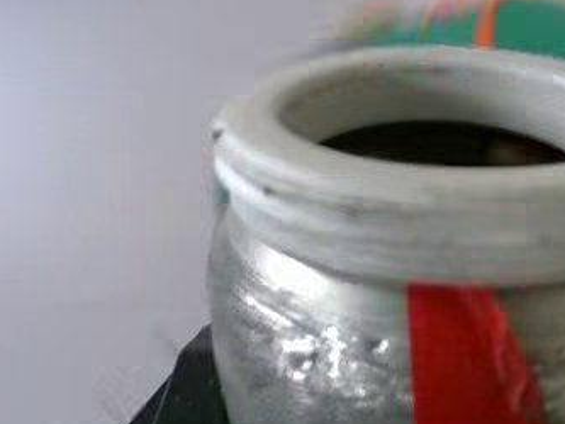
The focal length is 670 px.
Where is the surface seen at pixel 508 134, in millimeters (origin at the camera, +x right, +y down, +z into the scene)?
(23, -8, 67)

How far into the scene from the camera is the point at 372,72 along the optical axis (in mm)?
68

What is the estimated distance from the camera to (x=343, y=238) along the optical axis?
5.2 centimetres

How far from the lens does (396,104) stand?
69mm

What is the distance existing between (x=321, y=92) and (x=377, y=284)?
0.022 m

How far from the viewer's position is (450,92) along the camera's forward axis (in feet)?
0.223

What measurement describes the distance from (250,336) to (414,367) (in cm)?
1.5

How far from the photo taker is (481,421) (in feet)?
0.168

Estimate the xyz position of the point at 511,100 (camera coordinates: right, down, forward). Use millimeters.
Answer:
(23, -11, 66)

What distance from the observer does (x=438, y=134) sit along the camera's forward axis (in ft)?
0.227

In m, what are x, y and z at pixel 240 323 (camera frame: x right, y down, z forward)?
(-0.004, 0.010, 0.060)

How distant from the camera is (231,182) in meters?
0.058

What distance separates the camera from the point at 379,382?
5.3cm

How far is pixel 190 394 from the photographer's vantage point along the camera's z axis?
0.068m
